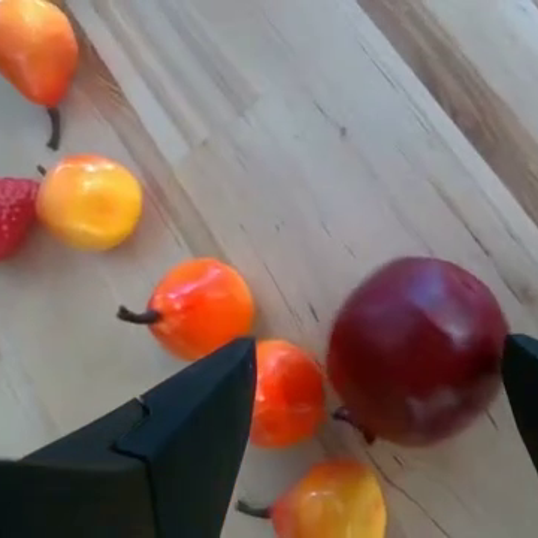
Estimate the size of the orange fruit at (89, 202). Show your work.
True size ≈ 3.1 cm
Opposite edges: (69, 244), (111, 159)
Size in the image = √((111 − 69)² + (244 − 159)²) = 95 px
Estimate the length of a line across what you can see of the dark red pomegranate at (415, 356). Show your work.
True size ≈ 4.6 cm
Opposite edges: (403, 443), (429, 259)
Size in the image = √((429 − 403)² + (443 − 259)²) = 186 px
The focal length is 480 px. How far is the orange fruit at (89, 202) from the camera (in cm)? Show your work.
Distance from the camera = focal length × true size ÷ size in the image = 480 × 3.1 ÷ 95 = 15.7 cm
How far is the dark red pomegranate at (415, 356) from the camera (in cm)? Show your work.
Distance from the camera = focal length × true size ÷ size in the image = 480 × 4.6 ÷ 186 = 11.9 cm
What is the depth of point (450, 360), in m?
0.111
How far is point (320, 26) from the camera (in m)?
0.170
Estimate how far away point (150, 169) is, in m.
0.176
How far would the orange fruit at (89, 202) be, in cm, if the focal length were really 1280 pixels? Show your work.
Distance from the camera = focal length × true size ÷ size in the image = 1280 × 3.1 ÷ 95 = 41.8 cm
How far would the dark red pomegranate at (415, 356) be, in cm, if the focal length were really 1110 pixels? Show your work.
Distance from the camera = focal length × true size ÷ size in the image = 1110 × 4.6 ÷ 186 = 27.5 cm
